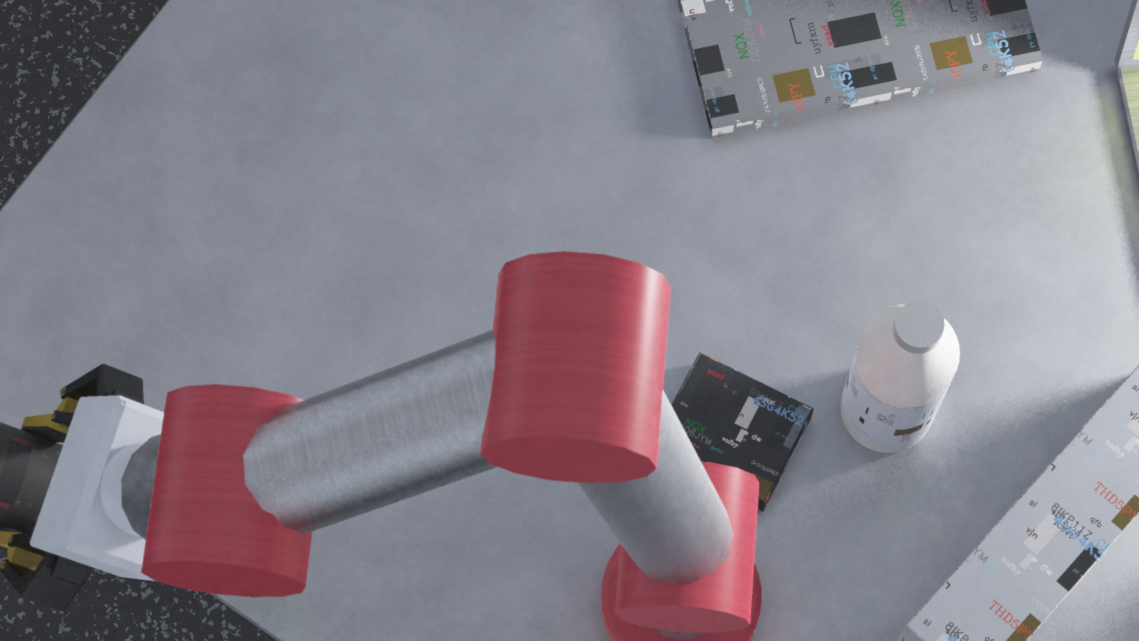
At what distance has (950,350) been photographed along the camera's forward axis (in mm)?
1490

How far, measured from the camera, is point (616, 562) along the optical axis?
156.3 centimetres

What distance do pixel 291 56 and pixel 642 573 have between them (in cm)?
52.5

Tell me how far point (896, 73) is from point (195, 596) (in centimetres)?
92.9

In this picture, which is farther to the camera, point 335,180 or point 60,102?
point 60,102

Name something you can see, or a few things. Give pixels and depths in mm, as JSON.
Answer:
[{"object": "box", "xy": [740, 422], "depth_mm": 1598}]

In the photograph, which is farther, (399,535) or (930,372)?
(399,535)

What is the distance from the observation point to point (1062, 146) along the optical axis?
66.31 inches

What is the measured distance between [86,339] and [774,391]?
473mm

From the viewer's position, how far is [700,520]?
129.8 cm

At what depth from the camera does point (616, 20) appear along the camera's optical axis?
1.720 metres

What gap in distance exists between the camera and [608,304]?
1067 mm

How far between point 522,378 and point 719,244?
2.042ft

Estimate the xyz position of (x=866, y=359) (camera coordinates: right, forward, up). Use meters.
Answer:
(0.185, 1.498, -0.024)

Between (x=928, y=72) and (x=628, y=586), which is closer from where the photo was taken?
(x=628, y=586)

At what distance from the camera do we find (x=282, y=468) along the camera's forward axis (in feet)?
3.684

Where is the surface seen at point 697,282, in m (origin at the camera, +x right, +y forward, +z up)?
(0.088, 1.658, 0.026)

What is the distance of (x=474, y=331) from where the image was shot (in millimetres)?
1650
